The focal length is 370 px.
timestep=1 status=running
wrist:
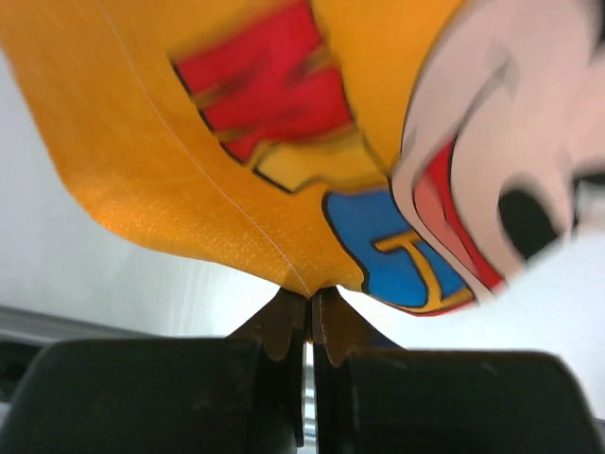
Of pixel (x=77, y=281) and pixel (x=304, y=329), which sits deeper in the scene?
Pixel (x=77, y=281)

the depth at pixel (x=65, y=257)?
10.7 inches

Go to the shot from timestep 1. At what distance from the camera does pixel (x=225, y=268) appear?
10.7 inches

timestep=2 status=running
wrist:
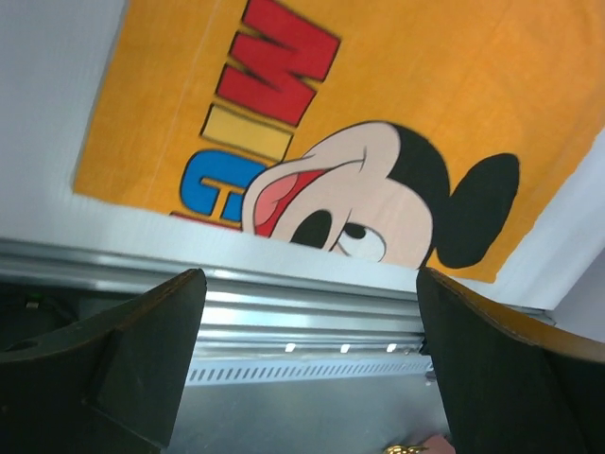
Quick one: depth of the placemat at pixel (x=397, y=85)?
12.5 inches

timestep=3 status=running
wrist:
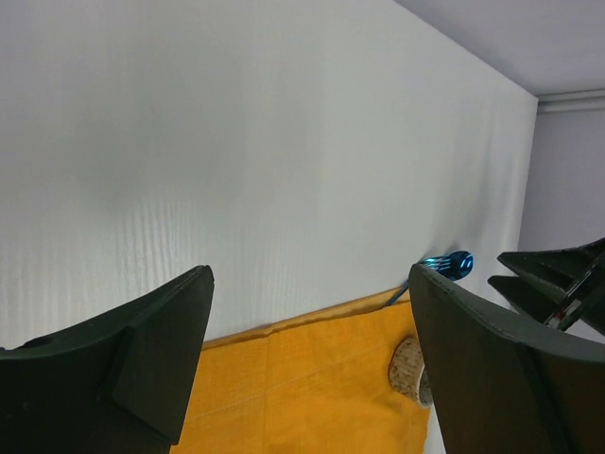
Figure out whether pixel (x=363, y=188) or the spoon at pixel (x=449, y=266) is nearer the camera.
Pixel (x=363, y=188)

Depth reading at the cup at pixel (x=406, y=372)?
15.6 inches

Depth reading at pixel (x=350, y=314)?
13.7 inches

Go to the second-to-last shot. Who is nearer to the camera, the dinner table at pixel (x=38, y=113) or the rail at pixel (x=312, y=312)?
The dinner table

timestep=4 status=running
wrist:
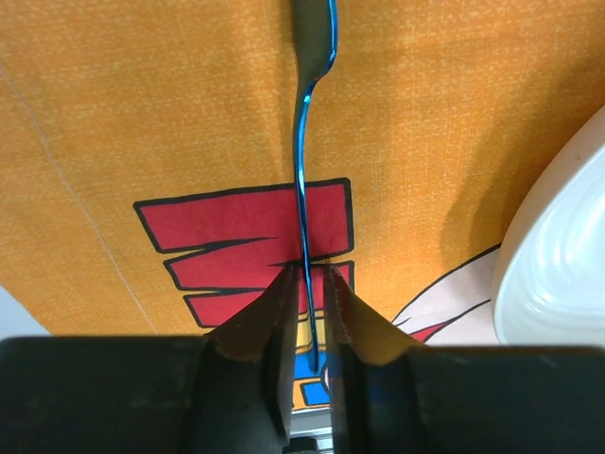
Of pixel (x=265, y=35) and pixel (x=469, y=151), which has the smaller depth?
Pixel (x=265, y=35)

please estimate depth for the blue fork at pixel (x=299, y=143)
4.5 inches

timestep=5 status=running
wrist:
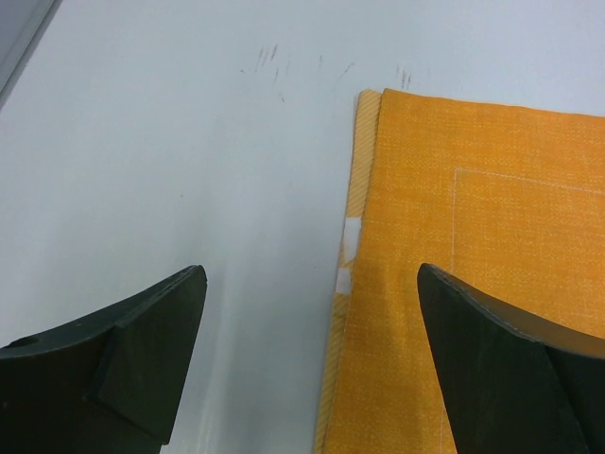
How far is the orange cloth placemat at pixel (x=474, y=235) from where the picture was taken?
7.4 inches

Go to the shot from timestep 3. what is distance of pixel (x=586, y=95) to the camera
24.1 inches

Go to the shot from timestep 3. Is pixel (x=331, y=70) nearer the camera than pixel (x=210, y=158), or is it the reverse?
Pixel (x=210, y=158)

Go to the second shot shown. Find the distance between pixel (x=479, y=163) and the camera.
16.4 inches

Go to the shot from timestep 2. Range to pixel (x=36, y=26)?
8.1 inches

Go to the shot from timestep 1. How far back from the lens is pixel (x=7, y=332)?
11.7 inches

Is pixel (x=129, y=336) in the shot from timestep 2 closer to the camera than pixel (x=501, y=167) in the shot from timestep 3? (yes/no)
Yes

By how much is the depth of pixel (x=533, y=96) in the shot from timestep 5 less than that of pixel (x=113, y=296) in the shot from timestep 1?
2.3 inches

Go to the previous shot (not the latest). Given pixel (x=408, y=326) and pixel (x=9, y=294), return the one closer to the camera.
Pixel (x=9, y=294)

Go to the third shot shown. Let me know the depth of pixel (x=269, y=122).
10.1 inches

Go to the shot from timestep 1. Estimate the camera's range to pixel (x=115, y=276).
10.9 inches

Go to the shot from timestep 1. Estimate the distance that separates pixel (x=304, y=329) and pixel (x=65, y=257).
10.0 inches

